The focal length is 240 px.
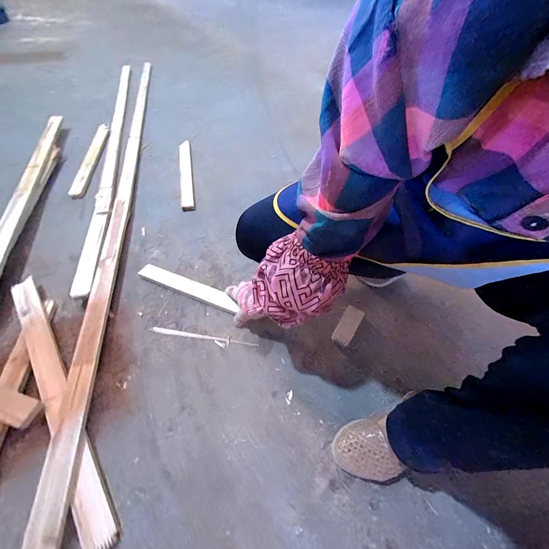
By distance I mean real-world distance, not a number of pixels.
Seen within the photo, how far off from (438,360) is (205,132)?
3.957 ft

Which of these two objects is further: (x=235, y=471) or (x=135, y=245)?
(x=135, y=245)

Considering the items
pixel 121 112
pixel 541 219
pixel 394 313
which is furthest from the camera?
pixel 121 112

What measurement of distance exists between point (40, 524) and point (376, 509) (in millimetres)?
476

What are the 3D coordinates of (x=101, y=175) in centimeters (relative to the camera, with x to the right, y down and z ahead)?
(-60.4, -34.6, 85.1)

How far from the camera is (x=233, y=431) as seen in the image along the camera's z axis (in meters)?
0.434

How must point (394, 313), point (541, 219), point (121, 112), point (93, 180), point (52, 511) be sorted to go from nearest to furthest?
point (541, 219)
point (52, 511)
point (394, 313)
point (93, 180)
point (121, 112)

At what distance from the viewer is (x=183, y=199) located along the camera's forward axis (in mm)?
807

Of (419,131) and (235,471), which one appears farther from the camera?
(235,471)

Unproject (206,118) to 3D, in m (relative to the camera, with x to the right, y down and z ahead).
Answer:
(-0.354, -0.818, 1.278)

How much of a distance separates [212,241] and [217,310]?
242 mm

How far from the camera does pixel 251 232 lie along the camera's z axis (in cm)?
46.8

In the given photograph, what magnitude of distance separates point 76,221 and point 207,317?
0.562 m

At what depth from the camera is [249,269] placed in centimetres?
67.1

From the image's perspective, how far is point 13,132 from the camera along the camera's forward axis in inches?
41.59

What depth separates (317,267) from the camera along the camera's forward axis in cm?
34.6

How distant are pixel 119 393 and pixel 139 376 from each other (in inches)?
1.59

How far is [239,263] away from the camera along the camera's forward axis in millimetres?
678

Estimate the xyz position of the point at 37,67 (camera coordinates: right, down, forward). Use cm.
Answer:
(-145.7, -127.3, 150.1)

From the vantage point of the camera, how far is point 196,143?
3.452 ft

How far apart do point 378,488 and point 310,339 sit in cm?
26.7

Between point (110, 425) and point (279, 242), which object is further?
point (110, 425)

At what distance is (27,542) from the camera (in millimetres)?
315
